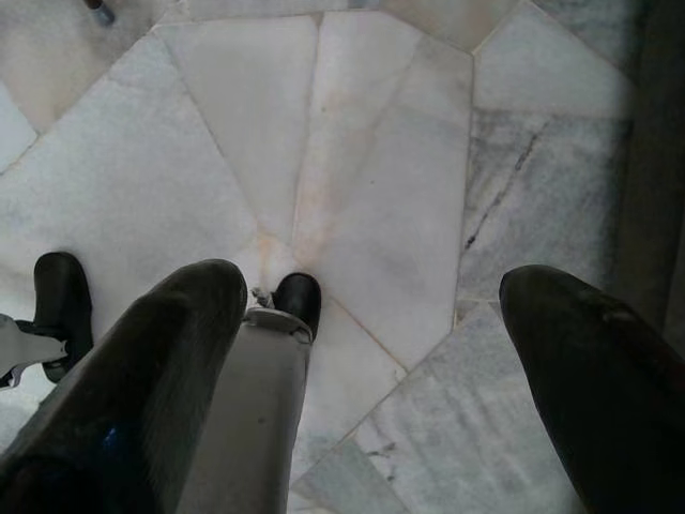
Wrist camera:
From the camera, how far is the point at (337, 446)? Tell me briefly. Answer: Looks like 66.0 centimeters.
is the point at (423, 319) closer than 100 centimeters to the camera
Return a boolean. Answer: True
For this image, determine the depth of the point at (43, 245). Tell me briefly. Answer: It's about 62.5 centimeters away.
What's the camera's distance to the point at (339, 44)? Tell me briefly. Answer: Maybe 60.9 centimeters.
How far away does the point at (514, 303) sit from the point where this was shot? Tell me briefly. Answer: I'd say 9.5 centimeters.
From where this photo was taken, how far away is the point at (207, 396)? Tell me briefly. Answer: 8.3 centimeters, roughly.
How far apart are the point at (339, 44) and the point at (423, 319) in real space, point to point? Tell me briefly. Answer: roughly 41.6 centimeters
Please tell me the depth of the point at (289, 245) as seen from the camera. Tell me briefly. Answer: Looks like 62.9 centimeters.
